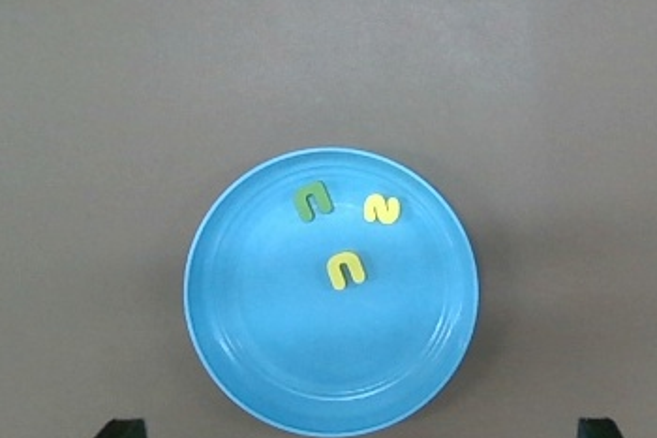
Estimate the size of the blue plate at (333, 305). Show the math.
Real size: about 19.8 cm
Edge pixels: (184, 293), (477, 293)
Size in pixels = 477 - 184 = 293 px
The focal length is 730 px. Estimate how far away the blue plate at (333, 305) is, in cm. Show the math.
Depth = focal length * real size / size in pixels = 730 * 19.8 / 293 = 49.3 cm
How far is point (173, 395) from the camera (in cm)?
51.8
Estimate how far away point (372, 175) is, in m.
0.503
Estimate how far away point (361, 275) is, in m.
0.506
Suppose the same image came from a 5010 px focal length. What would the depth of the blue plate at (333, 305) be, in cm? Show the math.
Depth = focal length * real size / size in pixels = 5010 * 19.8 / 293 = 338.6 cm
